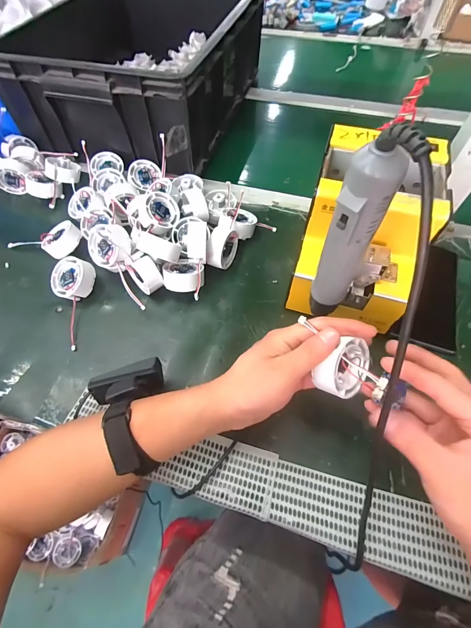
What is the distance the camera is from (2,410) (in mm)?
344

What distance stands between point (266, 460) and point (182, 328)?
0.177 meters

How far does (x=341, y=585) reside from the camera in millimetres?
664

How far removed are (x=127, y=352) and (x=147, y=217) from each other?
0.610ft

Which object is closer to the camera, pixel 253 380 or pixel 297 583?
pixel 253 380

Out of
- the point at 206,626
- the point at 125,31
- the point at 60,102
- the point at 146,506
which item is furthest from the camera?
the point at 146,506

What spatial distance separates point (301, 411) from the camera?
14.56 inches

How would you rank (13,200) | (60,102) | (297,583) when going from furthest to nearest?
1. (13,200)
2. (60,102)
3. (297,583)

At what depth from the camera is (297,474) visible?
32.3 cm

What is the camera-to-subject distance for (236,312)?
1.332 feet

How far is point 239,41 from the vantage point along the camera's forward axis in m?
0.587

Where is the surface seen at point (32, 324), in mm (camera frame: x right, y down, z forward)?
(-265, 13, 401)

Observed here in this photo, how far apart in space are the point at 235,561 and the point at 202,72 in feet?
2.193

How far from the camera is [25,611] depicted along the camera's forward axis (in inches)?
33.35

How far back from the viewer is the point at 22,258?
465 millimetres

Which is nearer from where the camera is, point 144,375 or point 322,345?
point 322,345

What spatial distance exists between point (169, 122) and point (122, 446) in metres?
0.442

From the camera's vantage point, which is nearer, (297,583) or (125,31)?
(297,583)

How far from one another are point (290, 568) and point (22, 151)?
748 millimetres

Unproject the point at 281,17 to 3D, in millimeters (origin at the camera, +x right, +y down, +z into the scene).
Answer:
(130, -850, 876)

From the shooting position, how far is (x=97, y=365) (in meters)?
0.379

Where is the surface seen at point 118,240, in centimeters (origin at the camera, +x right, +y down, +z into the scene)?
(-14.7, -9.3, 38.4)

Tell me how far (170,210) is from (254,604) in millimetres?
514
